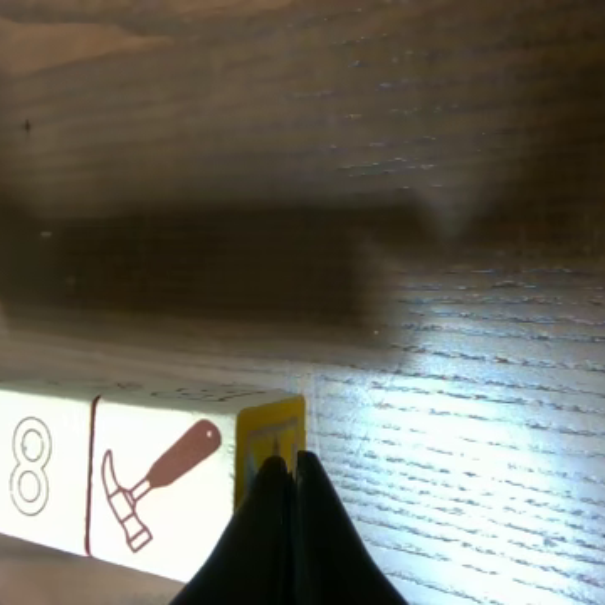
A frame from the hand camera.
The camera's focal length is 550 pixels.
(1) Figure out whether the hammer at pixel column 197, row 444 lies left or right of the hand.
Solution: left
